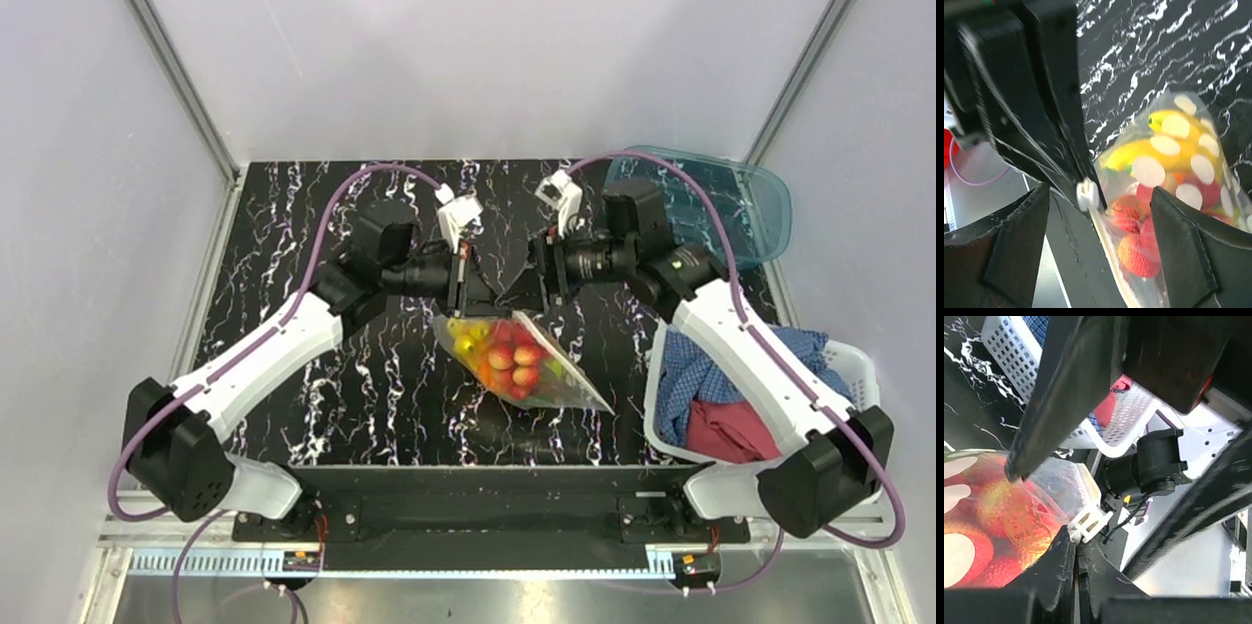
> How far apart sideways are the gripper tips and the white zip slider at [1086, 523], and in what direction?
Right: 0.3 cm.
